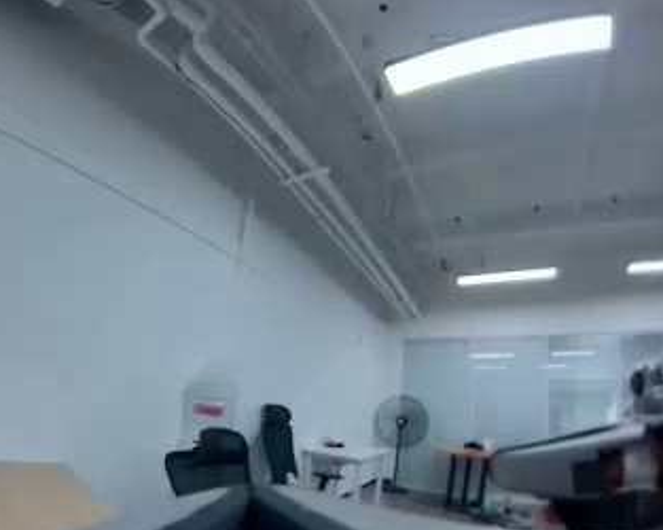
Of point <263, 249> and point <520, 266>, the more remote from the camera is point <520, 266>.
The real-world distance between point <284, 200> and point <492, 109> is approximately 2.22 m.
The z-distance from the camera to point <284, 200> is 3.36 m.
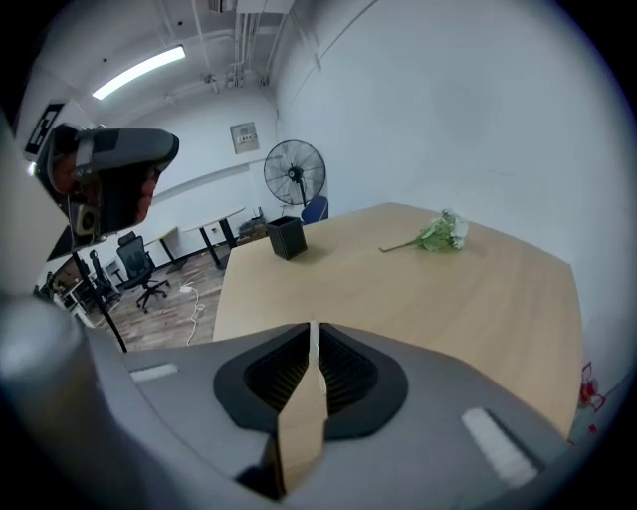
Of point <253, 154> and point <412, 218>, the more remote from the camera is point <253, 154>.
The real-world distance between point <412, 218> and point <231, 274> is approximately 0.85 m.
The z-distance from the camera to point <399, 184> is 0.89 m.
